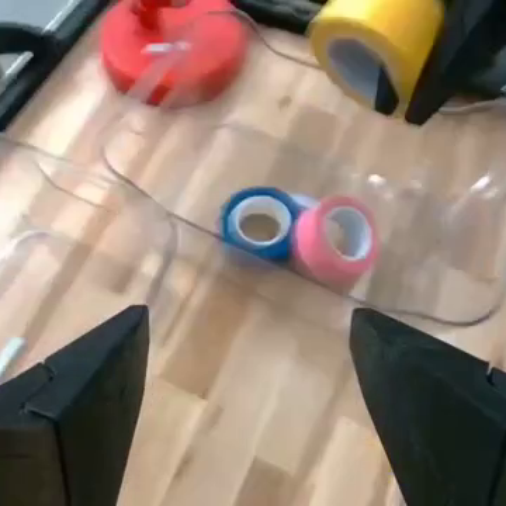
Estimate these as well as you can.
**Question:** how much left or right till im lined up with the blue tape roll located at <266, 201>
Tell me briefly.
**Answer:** Estimate: 3.3 cm to the right.

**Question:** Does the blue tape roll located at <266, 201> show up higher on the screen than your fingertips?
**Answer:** Yes.

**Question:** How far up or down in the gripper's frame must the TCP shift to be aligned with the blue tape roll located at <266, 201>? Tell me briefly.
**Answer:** Move 2.6 cm down.

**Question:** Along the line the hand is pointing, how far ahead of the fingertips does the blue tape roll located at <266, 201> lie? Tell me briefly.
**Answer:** 25.9 cm ahead.

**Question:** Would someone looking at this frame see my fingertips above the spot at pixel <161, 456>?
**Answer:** Yes.

